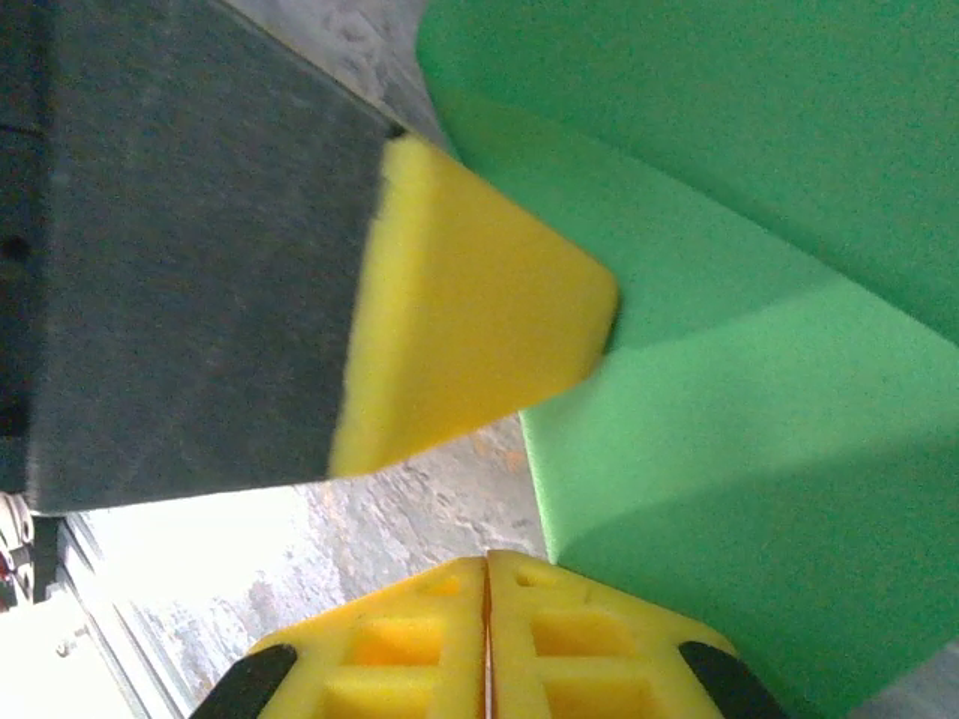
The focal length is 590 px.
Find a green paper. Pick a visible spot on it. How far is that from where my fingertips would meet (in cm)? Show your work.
Where the fingertips would meet: at (488, 581), depth: about 9.3 cm
Green paper: at (751, 471), depth: about 7.6 cm
Ahead = object depth - fingertip depth = 7.6 - 9.3 = -1.7 cm
Right of the fingertips: about 3.4 cm
Down from the fingertips: about -2.1 cm
Distance = sqrt(ahead^2 + right^2 + down^2) = sqrt((-1.7)^2 + 3.4^2 + (-2.1)^2) = 4.3 cm
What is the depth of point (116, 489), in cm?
6.0
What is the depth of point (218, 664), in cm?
19.4
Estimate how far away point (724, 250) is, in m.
0.075
